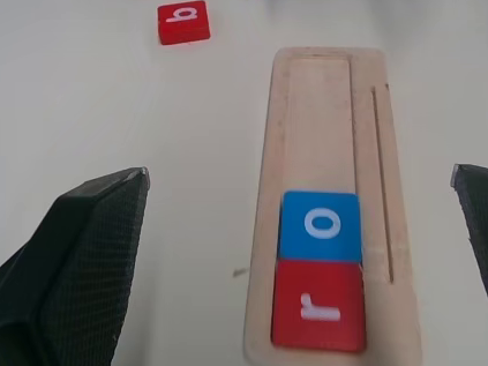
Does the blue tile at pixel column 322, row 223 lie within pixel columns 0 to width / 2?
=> No
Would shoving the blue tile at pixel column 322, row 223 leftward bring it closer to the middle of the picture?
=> Yes
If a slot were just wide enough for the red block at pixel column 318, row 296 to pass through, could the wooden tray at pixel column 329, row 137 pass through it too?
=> No
